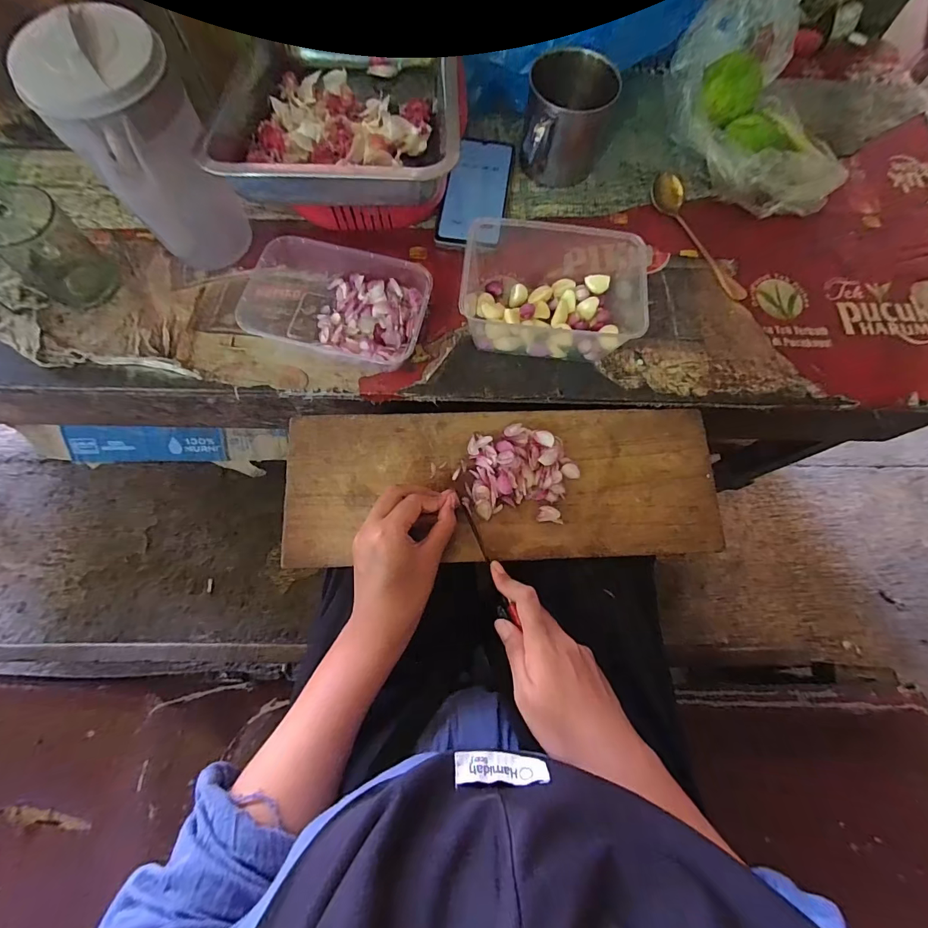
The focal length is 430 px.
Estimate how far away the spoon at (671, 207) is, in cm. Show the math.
Opposite edges: (660, 173), (738, 302)
Real size parallel to the image plane ≈ 17.5 cm
Size in the image = sqrt((738 - 660)^2 + (302 - 173)^2) = 151 px
Depth = focal length * real size / size in the image = 430 * 17.5 / 151 = 49.8 cm
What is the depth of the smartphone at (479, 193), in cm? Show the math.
Opposite edges: (486, 141), (462, 247)
Real size parallel to the image plane ≈ 12.9 cm
Size in the image = sqrt((486 - 462)^2 + (247 - 141)^2) = 109 px
Depth = focal length * real size / size in the image = 430 * 12.9 / 109 = 50.9 cm
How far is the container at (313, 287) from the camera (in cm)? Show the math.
Opposite edges: (249, 277), (422, 323)
Real size parallel to the image plane ≈ 18.4 cm
Size in the image = sqrt((422 - 249)^2 + (323 - 277)^2) = 179 px
Depth = focal length * real size / size in the image = 430 * 18.4 / 179 = 44.2 cm
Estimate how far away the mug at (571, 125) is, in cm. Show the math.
Opposite edges: (579, 47), (561, 188)
Real size parallel to the image plane ≈ 16.0 cm
Size in the image = sqrt((579 - 561)^2 + (188 - 47)^2) = 142 px
Depth = focal length * real size / size in the image = 430 * 16.0 / 142 = 48.5 cm
